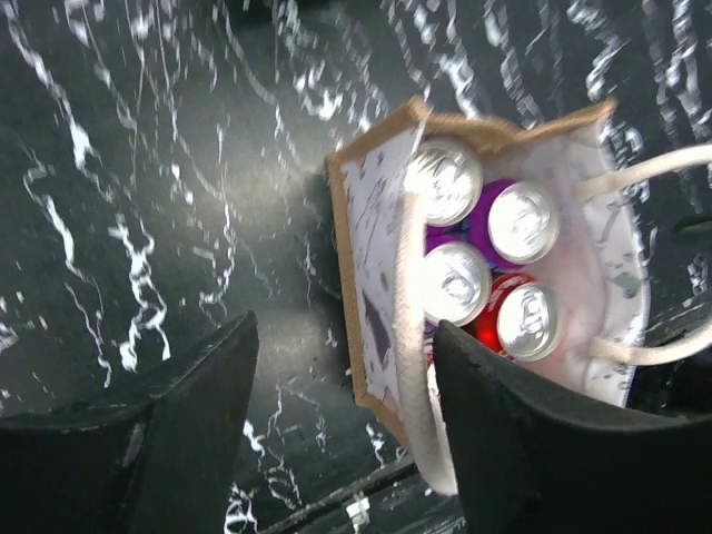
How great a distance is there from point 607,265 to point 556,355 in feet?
0.242

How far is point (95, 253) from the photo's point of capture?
0.322m

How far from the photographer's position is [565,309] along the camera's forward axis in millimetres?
326

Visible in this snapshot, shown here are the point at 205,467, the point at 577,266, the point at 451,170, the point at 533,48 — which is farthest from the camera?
the point at 533,48

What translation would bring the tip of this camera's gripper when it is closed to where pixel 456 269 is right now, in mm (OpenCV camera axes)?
(71, -19, 129)

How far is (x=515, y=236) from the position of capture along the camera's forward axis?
0.289 m

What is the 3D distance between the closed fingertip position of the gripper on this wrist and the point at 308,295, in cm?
22.2

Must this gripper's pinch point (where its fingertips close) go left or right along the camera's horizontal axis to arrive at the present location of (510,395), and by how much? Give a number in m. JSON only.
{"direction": "right", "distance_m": 0.032}

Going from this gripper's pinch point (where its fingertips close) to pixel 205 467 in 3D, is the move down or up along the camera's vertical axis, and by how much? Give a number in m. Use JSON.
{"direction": "down", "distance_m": 0.026}

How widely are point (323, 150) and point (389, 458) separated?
11.06 inches

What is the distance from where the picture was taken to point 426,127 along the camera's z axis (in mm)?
239

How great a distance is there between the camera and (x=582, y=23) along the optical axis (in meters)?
0.433

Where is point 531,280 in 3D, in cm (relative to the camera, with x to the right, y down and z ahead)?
(12.8, 0.8, 30.3)

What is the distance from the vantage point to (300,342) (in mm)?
369

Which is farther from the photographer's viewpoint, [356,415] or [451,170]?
[356,415]

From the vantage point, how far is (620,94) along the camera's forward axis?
45.0 centimetres

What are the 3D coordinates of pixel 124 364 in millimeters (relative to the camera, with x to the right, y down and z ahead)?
(-171, 72, 331)

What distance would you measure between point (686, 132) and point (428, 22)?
324 mm

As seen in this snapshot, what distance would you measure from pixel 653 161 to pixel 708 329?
11.4 cm

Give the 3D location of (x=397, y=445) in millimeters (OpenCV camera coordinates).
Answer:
(46, 161, 399)

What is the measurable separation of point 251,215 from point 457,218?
16.6 cm

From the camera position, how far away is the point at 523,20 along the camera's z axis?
0.414 metres

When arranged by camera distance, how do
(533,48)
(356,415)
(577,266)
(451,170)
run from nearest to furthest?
(451,170) < (577,266) < (356,415) < (533,48)

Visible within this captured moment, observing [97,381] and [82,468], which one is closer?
[82,468]

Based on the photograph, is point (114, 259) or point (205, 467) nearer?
point (205, 467)

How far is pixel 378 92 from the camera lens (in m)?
0.378

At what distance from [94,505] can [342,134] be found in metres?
0.345
